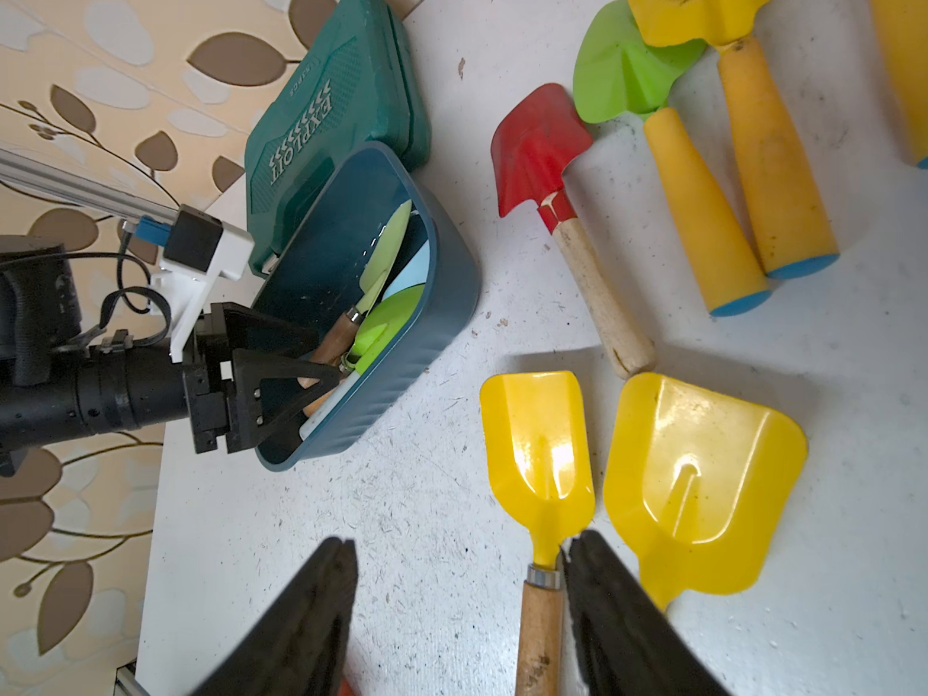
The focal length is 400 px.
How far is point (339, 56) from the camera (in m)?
0.37
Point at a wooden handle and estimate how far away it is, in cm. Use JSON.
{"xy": [630, 352], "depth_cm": 20.2}
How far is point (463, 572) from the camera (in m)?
0.27
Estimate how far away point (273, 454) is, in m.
0.31
